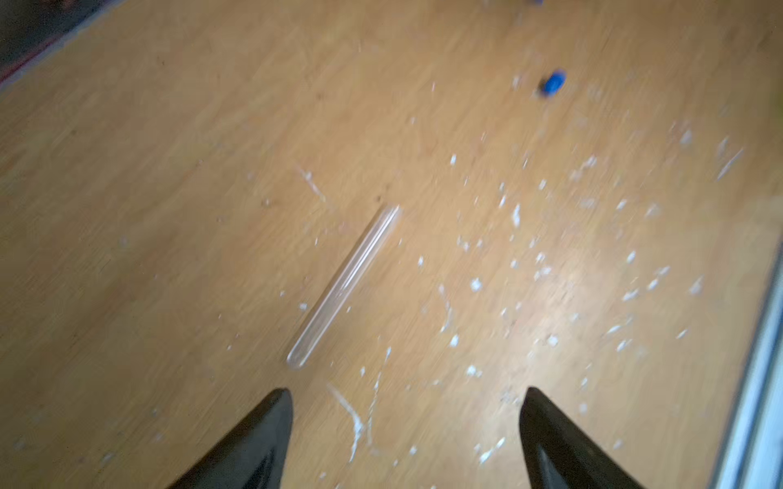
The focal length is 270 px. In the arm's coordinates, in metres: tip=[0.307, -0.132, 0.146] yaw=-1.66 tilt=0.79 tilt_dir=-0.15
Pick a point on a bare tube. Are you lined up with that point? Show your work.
Bare tube: at (349, 276)
Where the gripper would land if lowered vertically: (391, 368)
Gap right in the image ≈ -0.037 m
Gap up in the image ≈ 0.071 m
Image right, in the arm's axes = (cos(yaw), sin(yaw)) = (cos(-1.66), sin(-1.66)) = (-0.089, -0.996)
Image up, in the arm's axes = (-sin(yaw), cos(yaw)) = (0.996, -0.089)
Move = gap right · image right + gap up · image up = -0.037 · (-0.089, -0.996) + 0.071 · (0.996, -0.089) = (0.074, 0.031) m
Goal = tip + move = (0.307, -0.132) + (0.074, 0.031) = (0.381, -0.101) m
Distance to move = √(0.074² + 0.031²) = 0.080 m
Lined up (within 0.02 m)? 0.080 ≥ 0.02, so no
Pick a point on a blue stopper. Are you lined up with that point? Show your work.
Blue stopper: at (550, 87)
Where the gripper would land if lowered vertically: (391, 368)
Gap right in the image ≈ 0.167 m
Gap up in the image ≈ 0.263 m
Image right, in the arm's axes = (cos(yaw), sin(yaw)) = (cos(-1.66), sin(-1.66)) = (-0.089, -0.996)
Image up, in the arm's axes = (-sin(yaw), cos(yaw)) = (0.996, -0.089)
Move = gap right · image right + gap up · image up = 0.167 · (-0.089, -0.996) + 0.263 · (0.996, -0.089) = (0.247, -0.190) m
Goal = tip + move = (0.307, -0.132) + (0.247, -0.190) = (0.554, -0.322) m
Distance to move = √(0.247² + (-0.190)²) = 0.312 m
Lined up (within 0.02 m)? 0.312 ≥ 0.02, so no
